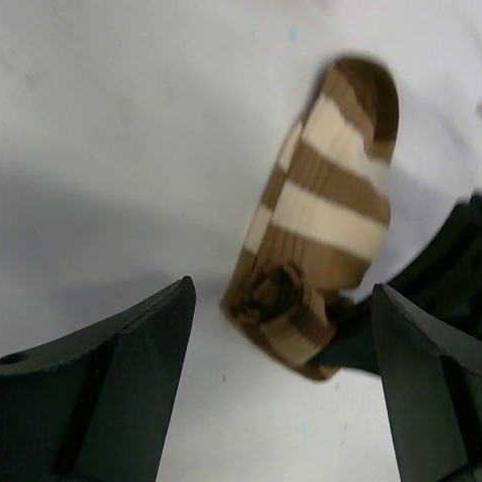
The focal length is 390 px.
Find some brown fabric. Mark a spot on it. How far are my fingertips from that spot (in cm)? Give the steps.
Where the fingertips would meet: pixel (282, 290), depth ≈ 14.9 cm
Brown fabric: pixel (317, 230), depth ≈ 22.8 cm
Forward = object depth − fingertip depth = 22.8 − 14.9 = 7.9 cm
Right of the fingertips ≈ 1.7 cm
Down from the fingertips ≈ -2.5 cm
Total distance = √(forward² + right² + down²) = √(7.9² + 1.7² + (-2.5)²) = 8.5 cm
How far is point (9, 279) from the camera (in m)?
0.142
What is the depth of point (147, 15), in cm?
15.9
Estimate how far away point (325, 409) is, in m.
0.292
